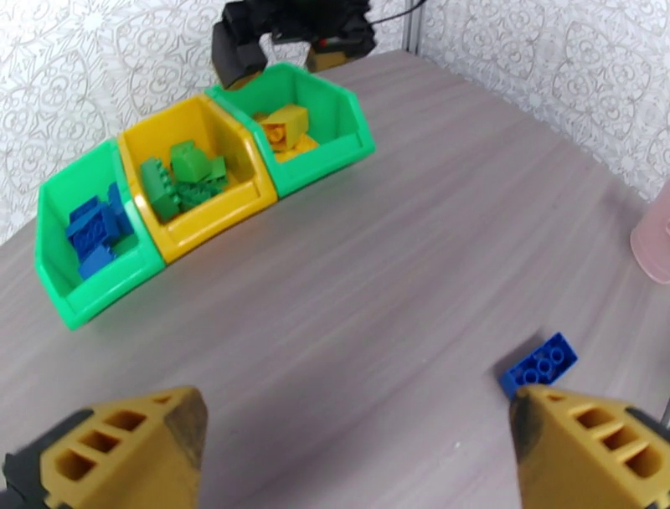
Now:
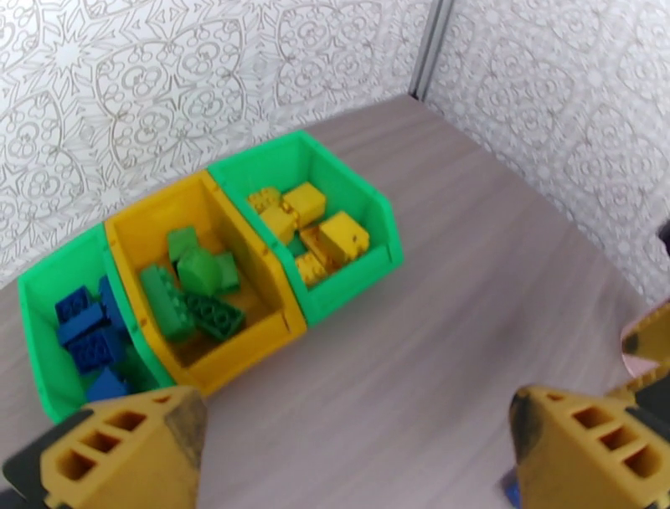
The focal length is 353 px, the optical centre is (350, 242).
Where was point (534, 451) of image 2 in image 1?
on the gripper
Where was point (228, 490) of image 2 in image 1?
[186, 356]
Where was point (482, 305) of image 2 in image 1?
[464, 191]
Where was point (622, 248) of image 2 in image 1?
[626, 164]
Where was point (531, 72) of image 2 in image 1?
[504, 8]
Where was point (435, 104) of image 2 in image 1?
[428, 57]
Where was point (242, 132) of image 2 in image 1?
hidden
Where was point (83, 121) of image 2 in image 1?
[105, 74]
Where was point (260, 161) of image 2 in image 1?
[250, 85]
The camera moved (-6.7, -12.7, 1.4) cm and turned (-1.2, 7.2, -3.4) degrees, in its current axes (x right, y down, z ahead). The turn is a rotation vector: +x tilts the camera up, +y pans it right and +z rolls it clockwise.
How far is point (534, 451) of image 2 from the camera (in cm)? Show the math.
In image 1: it moves with the camera, so can't triangulate
Estimated depth ≈ 7.2 cm
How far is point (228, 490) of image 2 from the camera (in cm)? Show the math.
In image 1: (186, 356)
Lens distortion: too large to triangulate
Estimated depth ≈ 21.8 cm
